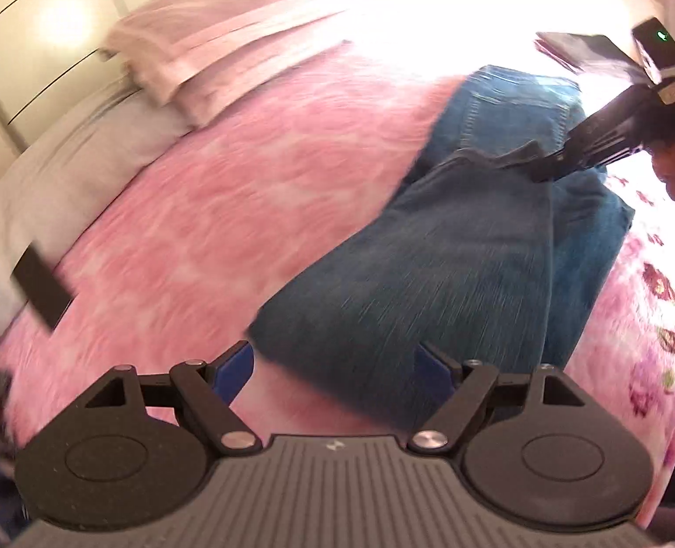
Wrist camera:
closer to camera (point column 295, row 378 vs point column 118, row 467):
Point column 118, row 467.
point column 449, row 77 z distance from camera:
0.506 m.
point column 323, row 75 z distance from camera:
0.591 m.
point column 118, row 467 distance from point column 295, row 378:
0.224 m.
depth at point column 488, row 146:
0.357 m.
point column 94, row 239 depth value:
0.446 m.
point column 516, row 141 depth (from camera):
0.351 m.
